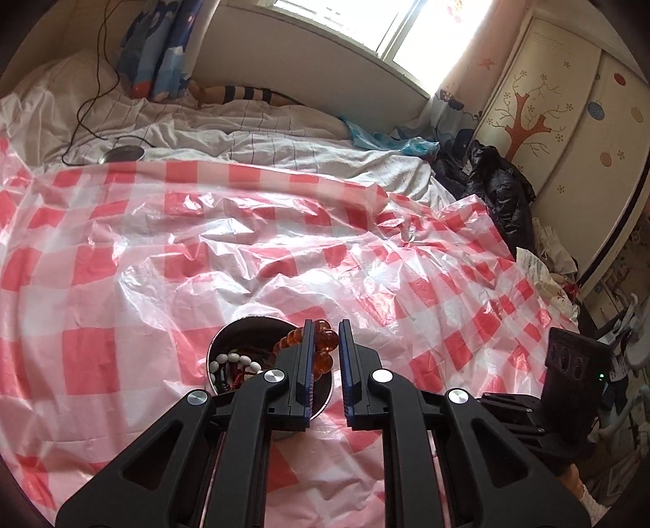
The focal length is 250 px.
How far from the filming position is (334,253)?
1.302ft

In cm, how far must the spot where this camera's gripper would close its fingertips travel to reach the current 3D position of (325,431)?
12.4

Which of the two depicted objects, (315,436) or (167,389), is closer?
(167,389)

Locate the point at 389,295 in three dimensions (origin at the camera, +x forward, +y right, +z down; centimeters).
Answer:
(34.5, 9.4, 4.3)

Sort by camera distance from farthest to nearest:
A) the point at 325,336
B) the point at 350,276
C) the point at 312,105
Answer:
the point at 312,105 > the point at 350,276 > the point at 325,336

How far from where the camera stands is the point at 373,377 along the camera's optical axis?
3.09 inches

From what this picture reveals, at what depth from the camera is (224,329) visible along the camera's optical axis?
18.1 cm

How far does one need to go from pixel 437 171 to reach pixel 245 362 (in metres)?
1.117

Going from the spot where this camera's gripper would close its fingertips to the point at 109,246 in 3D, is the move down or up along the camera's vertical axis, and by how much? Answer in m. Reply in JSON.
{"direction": "up", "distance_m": 0.055}

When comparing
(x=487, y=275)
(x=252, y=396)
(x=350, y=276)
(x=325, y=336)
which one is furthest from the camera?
(x=487, y=275)

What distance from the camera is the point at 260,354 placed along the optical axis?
0.214m

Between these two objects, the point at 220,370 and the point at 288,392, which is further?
the point at 220,370

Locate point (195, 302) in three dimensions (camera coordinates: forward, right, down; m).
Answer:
(0.229, -0.129, 0.038)

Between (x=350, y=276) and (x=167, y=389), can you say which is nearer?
(x=167, y=389)

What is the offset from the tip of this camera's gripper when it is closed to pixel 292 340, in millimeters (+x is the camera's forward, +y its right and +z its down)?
(1, -16, 6)

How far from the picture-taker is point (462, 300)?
1.376 feet

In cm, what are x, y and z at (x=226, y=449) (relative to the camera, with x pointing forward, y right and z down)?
(4.7, -2.4, 4.6)

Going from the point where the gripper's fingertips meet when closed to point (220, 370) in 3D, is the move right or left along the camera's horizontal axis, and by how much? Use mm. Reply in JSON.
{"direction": "left", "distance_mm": 80}

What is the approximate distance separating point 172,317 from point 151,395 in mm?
81

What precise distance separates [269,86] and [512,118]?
1.543 m

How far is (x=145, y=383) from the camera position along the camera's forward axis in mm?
145

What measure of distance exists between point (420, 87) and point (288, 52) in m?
0.722

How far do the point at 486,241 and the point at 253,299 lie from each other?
0.729 m

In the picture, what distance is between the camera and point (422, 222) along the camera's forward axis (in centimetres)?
66.8

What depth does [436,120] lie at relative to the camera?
3.453ft

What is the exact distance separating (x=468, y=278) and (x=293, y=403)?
0.519 m

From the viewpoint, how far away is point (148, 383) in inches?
5.78
